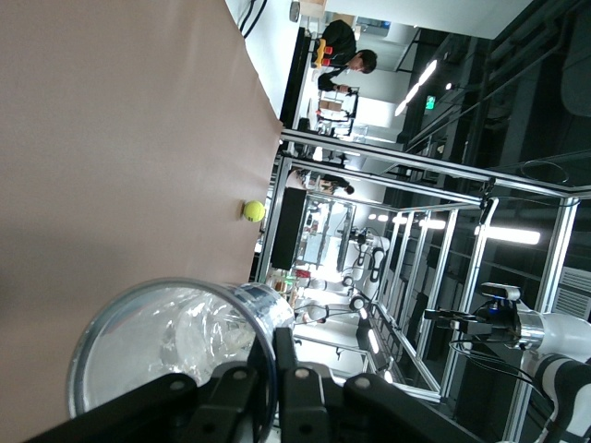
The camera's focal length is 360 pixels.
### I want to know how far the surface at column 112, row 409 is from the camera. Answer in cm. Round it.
10 cm

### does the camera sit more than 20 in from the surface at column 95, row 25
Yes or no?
no

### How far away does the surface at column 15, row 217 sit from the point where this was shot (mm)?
281 mm

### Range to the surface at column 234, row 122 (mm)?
816 mm

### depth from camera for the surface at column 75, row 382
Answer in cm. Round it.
15 cm

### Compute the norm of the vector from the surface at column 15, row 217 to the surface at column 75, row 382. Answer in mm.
200 mm

